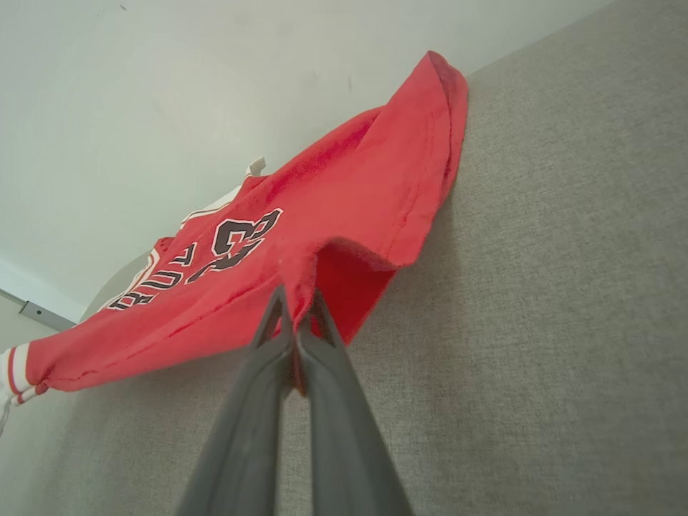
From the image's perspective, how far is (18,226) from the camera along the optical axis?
74.6 cm

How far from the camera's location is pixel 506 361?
6.29 inches

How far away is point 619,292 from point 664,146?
90mm

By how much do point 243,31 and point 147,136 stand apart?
0.789 feet

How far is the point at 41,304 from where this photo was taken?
37.41 inches

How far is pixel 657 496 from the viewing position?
108 millimetres

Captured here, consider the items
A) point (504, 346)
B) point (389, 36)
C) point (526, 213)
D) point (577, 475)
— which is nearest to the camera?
point (577, 475)

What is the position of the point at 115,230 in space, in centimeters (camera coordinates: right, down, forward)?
(-49.3, -6.1, 71.9)

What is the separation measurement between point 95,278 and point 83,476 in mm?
694

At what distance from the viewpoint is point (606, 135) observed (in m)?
0.216

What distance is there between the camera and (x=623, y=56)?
0.850ft

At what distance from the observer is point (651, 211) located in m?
0.170

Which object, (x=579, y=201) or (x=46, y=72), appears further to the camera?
(x=46, y=72)

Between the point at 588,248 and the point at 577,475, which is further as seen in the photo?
the point at 588,248

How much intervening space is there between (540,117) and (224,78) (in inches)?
15.81

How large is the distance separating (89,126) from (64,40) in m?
0.129

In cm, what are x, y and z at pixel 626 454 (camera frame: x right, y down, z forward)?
(9.5, 6.6, 11.9)

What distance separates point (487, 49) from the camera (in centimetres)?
42.9

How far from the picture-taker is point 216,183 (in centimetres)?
60.4

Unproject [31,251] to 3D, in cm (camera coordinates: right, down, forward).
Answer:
(-78.0, -2.1, 80.1)

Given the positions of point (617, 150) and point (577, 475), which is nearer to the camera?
point (577, 475)

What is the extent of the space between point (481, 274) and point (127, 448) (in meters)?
0.316

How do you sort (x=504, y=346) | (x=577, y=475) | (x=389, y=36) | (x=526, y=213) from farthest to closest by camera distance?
1. (x=389, y=36)
2. (x=526, y=213)
3. (x=504, y=346)
4. (x=577, y=475)
